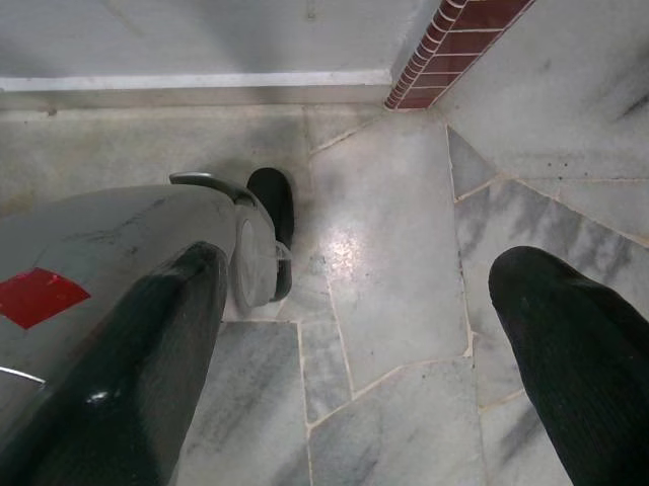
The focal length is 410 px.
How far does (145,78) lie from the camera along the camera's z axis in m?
0.520

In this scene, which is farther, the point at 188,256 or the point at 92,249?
the point at 92,249

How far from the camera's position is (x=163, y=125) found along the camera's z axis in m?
0.616

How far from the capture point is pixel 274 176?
23.49 inches

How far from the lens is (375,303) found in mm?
635

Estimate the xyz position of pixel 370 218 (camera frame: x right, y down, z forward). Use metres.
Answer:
(0.074, -0.033, 0.626)

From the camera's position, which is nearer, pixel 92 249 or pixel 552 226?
pixel 92 249

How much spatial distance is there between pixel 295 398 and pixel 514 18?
56.8 cm

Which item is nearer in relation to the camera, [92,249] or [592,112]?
[92,249]

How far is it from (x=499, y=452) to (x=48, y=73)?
840 millimetres

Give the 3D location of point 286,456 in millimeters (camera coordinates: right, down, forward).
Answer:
(-56, 345, 651)

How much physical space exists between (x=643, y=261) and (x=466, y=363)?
0.320m

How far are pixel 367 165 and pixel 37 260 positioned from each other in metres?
0.536

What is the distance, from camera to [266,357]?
2.098 ft

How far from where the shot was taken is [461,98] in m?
0.611

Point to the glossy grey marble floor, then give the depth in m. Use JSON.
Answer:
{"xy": [406, 304], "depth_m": 0.635}

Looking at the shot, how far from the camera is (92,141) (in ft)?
2.032

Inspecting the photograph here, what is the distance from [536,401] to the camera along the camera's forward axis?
8.4cm
